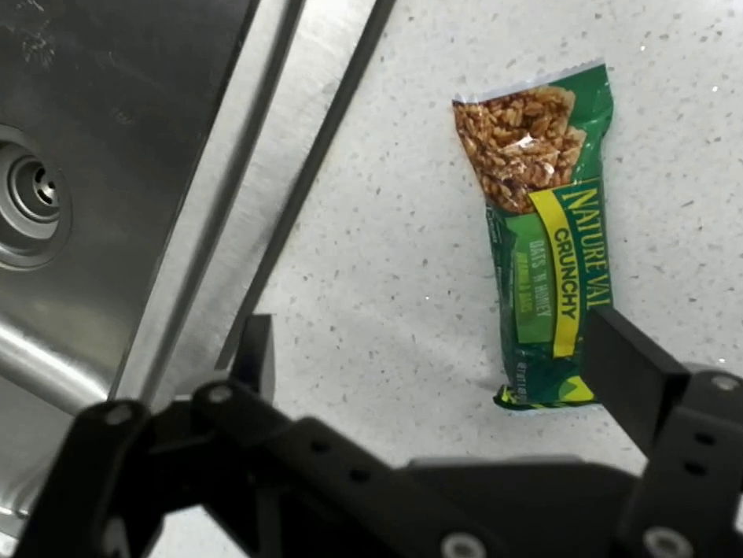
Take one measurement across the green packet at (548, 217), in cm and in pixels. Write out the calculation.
Real span ≈ 12.6 cm
Edge pixels: (530, 84), (575, 405)
Span in pixels = √((575 - 530)² + (405 - 84)²) = 324 px
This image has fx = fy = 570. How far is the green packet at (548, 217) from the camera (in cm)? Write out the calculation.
Distance = focal length × real span / span in pixels = 570 × 12.6 / 324 = 22.2 cm
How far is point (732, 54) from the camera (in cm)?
19.6
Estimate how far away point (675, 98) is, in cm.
20.4
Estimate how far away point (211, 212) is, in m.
0.263
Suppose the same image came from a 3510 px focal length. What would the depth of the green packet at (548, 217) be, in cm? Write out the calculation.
Distance = focal length × real span / span in pixels = 3510 × 12.6 / 324 = 136.5 cm
